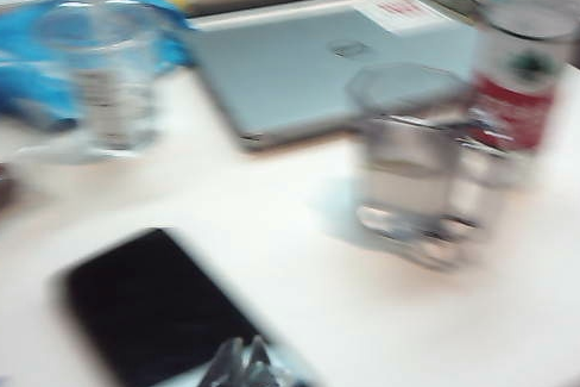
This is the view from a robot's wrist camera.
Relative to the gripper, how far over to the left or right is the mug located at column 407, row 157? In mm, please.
74 mm right

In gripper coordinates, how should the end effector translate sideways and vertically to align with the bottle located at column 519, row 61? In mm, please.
157 mm right / 48 mm down

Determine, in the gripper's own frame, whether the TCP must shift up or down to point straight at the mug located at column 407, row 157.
Down

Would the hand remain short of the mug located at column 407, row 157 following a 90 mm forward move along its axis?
Yes

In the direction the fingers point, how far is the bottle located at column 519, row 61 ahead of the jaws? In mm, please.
~285 mm

